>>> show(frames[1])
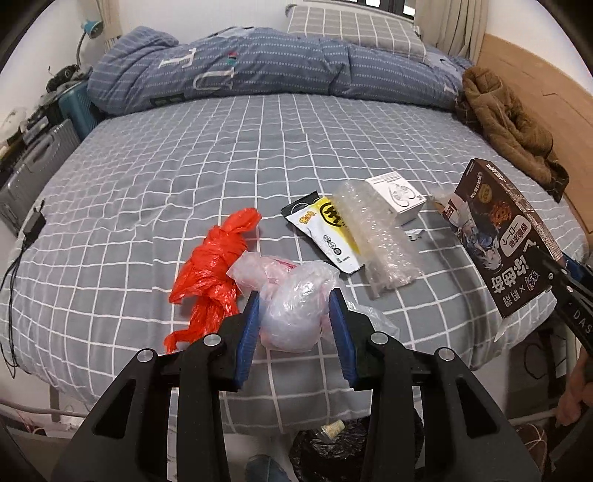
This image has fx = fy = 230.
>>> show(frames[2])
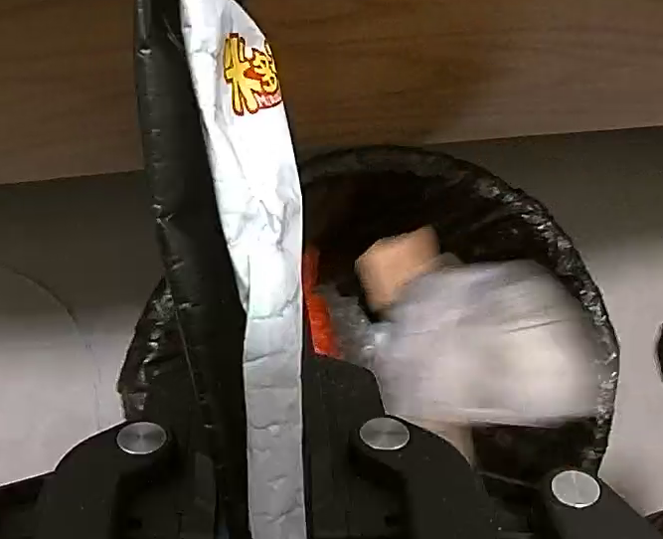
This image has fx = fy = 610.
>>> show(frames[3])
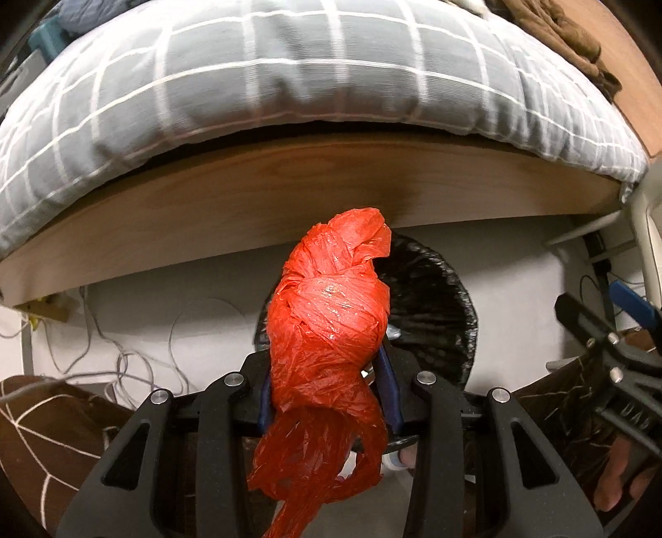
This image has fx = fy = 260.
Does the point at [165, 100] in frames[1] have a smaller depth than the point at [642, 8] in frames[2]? no
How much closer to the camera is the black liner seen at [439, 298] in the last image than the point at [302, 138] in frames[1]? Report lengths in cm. 10.0 cm
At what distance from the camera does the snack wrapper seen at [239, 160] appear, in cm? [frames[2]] 6.8 cm
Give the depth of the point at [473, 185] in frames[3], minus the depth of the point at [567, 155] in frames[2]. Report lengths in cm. -43.7 cm
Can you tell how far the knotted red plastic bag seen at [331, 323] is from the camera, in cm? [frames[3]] 8.5 cm
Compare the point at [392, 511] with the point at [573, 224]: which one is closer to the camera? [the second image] the point at [392, 511]
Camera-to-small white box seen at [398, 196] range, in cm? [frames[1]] 28.0 cm
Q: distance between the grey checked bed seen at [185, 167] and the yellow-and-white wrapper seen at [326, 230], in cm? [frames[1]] 28.7 cm
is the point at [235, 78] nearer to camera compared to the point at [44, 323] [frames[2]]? yes
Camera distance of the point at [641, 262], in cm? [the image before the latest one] 68.3 cm
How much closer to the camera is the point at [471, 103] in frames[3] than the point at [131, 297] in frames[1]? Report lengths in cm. 10.0 cm
